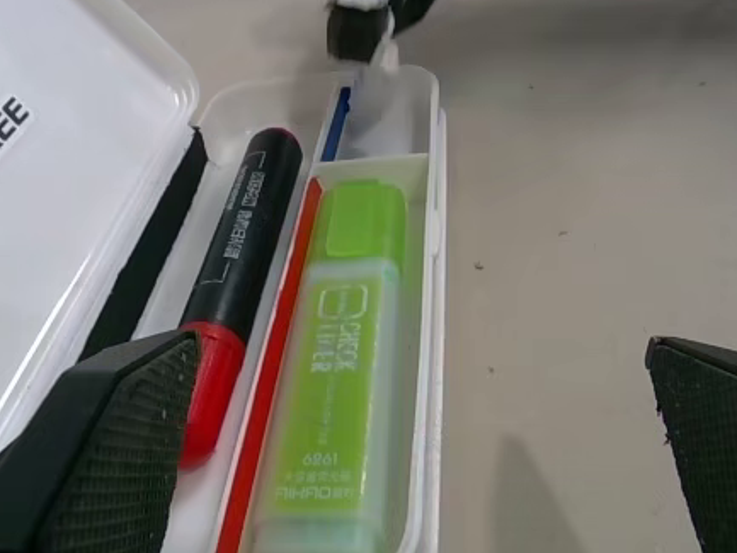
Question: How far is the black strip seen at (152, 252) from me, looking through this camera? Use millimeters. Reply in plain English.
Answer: It's 195 millimetres away.

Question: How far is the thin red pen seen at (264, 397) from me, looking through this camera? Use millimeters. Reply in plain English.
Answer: It's 148 millimetres away.

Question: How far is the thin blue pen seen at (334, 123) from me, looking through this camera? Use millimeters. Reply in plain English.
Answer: It's 221 millimetres away.

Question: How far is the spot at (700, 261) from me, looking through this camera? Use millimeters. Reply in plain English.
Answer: It's 167 millimetres away.

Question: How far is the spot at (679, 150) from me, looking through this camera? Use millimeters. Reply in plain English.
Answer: It's 202 millimetres away.

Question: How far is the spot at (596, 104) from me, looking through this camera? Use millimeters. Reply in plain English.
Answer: It's 228 millimetres away.

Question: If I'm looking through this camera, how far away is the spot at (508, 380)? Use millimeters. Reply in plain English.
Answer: The spot at (508, 380) sits about 149 millimetres away.

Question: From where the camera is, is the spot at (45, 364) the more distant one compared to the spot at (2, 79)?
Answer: No

